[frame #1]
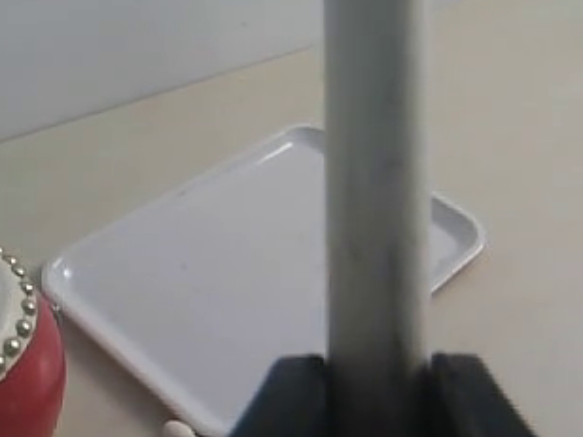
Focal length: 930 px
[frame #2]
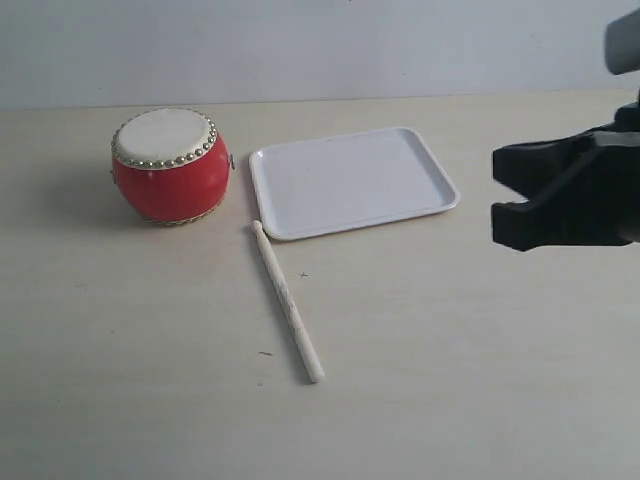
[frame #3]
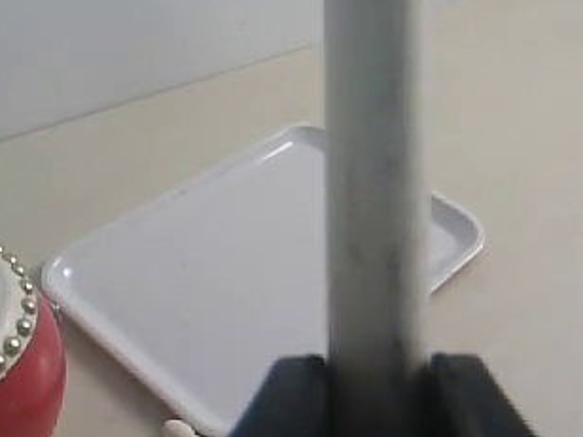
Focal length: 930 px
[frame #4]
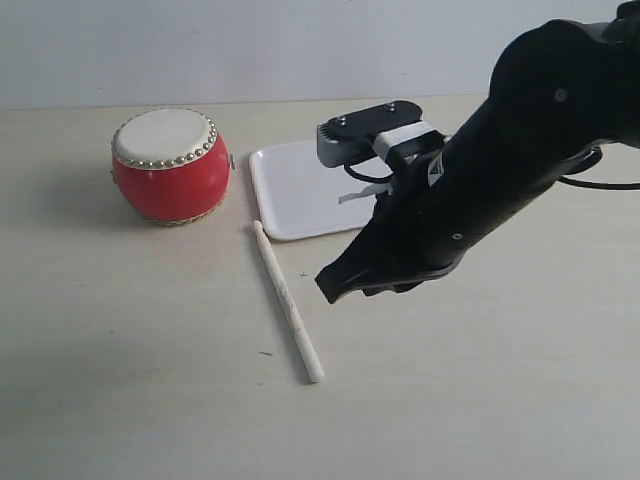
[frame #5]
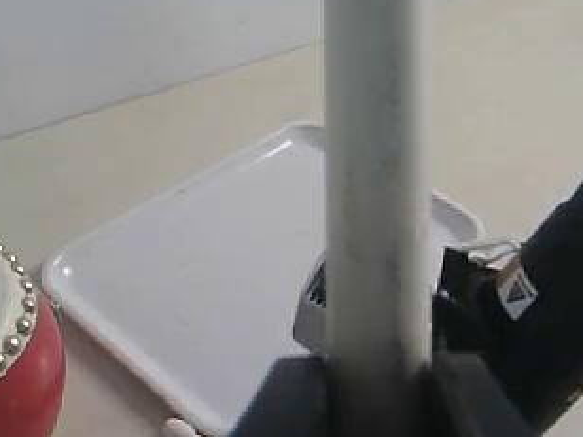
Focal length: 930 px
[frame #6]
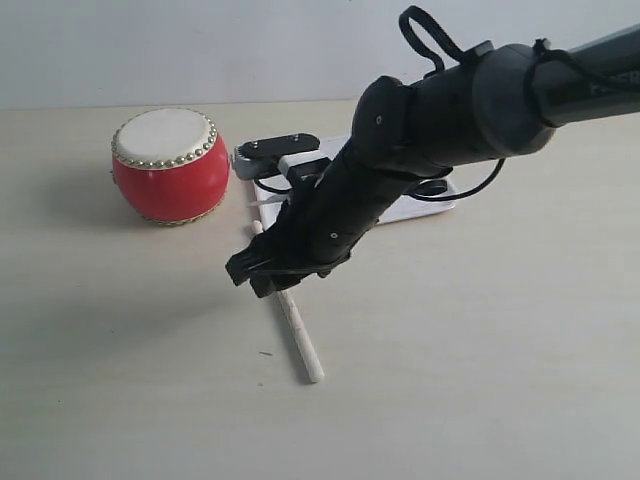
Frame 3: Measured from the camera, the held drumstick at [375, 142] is 4.2 inches away.
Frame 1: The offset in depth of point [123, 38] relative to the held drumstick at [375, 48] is 24.7 inches.
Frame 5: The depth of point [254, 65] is 32.3 inches.
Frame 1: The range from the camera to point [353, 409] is 4.4 inches.
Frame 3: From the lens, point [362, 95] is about 4.2 inches away.
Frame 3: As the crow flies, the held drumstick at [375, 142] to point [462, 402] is 1.2 inches.
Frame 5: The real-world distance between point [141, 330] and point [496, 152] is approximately 12.7 inches.
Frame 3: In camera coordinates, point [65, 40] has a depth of 27.7 inches.
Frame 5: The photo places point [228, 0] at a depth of 30.2 inches.
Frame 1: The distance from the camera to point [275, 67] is 32.4 inches.
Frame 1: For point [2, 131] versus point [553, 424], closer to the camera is point [553, 424].
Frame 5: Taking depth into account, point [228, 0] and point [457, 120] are 8.4 inches apart.
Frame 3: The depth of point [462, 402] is 3.9 inches.
